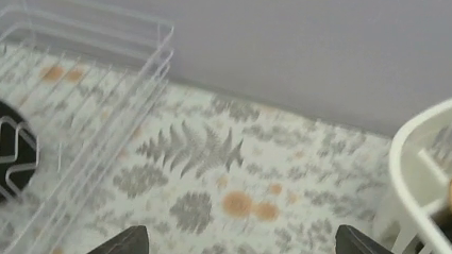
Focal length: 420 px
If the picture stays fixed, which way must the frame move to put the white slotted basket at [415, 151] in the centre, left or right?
Right
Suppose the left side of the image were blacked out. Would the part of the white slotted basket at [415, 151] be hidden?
No
